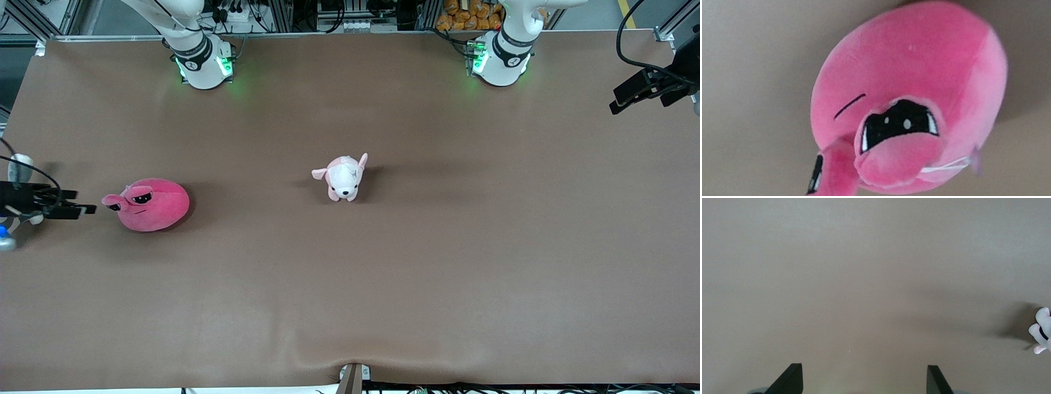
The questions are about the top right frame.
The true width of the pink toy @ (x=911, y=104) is 168 millimeters.
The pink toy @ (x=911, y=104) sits 245 millimeters from the camera.
